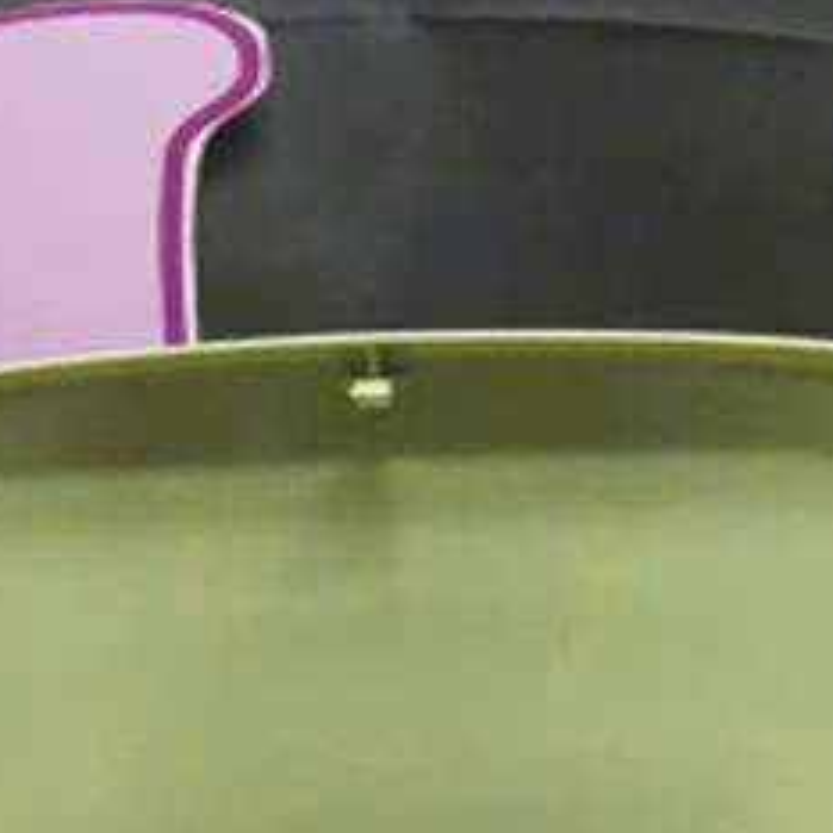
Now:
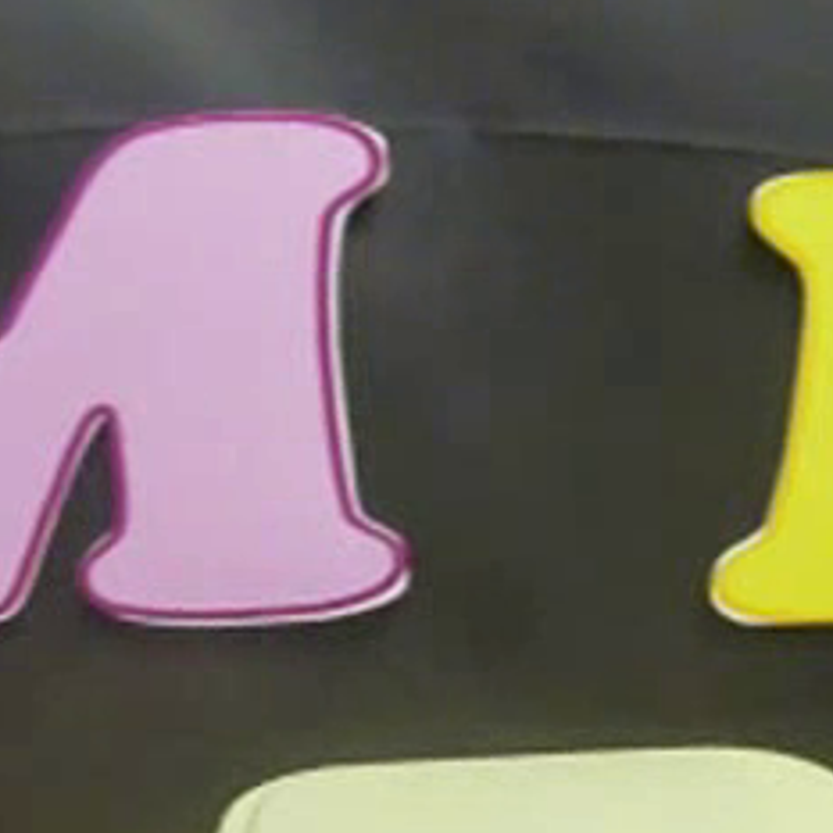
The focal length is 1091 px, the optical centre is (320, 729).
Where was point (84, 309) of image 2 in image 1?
out of view
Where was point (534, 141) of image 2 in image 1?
[509, 27]
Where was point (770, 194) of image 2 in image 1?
out of view
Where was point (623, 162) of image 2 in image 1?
[654, 58]
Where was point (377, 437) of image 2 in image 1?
hidden
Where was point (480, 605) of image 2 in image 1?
hidden
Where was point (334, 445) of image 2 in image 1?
hidden
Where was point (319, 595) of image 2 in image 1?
hidden
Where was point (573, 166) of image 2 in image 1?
[574, 47]
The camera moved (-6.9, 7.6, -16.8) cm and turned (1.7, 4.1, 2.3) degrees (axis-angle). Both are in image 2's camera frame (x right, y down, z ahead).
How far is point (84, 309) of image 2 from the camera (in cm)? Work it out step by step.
In image 1: out of view, so can't triangulate
Depth by eye ~ 44.0 cm
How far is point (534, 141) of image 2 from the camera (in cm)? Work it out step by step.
In image 1: (509, 27)
Lens distortion: too large to triangulate
Depth by eye ~ 40.6 cm
